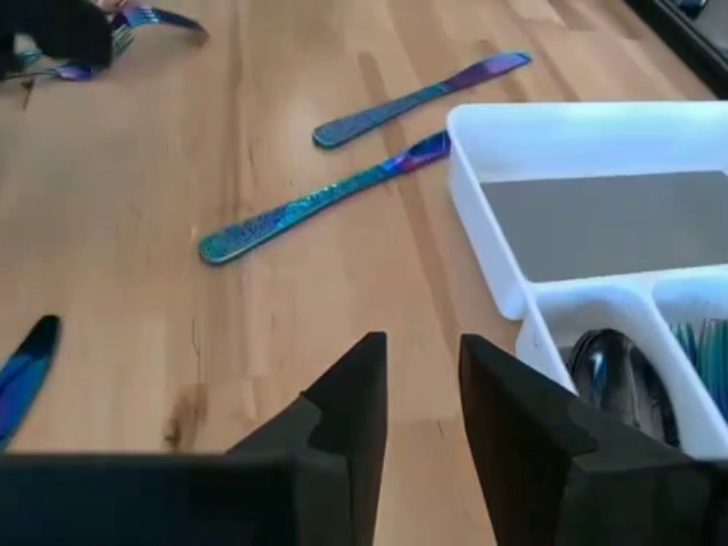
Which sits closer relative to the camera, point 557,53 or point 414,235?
point 414,235

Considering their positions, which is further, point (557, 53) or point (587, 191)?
point (557, 53)

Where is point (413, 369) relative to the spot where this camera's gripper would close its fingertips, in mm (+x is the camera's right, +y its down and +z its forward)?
(10, 27, 124)

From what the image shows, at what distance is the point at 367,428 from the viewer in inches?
2.68

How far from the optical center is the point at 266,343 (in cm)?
23.2

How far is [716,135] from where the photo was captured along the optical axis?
324 mm

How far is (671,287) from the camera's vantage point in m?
0.23

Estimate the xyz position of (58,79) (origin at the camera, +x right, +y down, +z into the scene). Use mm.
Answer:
(-199, -126, 324)

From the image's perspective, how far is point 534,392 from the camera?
7.6cm

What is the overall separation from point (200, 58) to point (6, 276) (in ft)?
0.67

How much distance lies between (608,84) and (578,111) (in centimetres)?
15.8

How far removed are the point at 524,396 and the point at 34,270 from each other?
247 millimetres

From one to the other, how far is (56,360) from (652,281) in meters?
0.27

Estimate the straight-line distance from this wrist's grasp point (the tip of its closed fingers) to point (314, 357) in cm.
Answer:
12.9

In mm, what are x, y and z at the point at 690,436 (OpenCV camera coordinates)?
(133, 66, 194)

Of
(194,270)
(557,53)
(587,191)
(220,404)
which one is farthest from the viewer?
(557,53)

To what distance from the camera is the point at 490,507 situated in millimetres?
85

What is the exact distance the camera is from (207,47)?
0.37 m

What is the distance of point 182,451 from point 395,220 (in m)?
0.16

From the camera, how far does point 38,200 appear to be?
265 millimetres

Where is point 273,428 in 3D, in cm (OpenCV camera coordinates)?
(-1.2, 2.0, 6.5)

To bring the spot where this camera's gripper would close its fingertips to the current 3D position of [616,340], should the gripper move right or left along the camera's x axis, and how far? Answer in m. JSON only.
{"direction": "right", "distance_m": 0.093}

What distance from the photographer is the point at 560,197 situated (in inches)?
12.27

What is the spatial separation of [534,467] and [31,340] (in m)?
0.23

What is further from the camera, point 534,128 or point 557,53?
point 557,53

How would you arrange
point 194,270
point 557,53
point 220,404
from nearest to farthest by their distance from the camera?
point 220,404
point 194,270
point 557,53

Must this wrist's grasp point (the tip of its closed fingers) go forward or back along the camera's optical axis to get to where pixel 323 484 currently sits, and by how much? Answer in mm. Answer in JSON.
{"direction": "back", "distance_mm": 68}
